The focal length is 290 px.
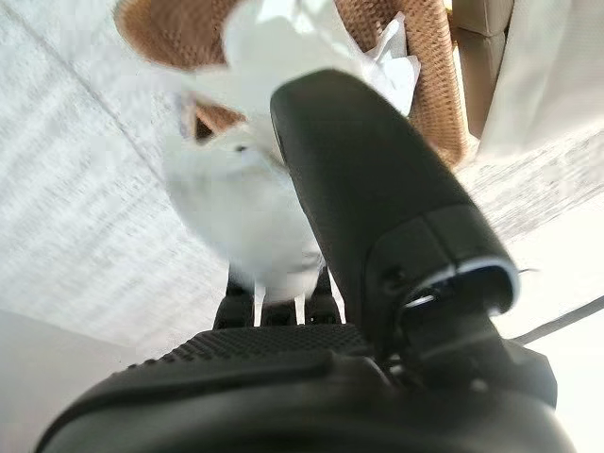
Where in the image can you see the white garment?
[244,208]

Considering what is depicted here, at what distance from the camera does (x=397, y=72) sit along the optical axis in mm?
448
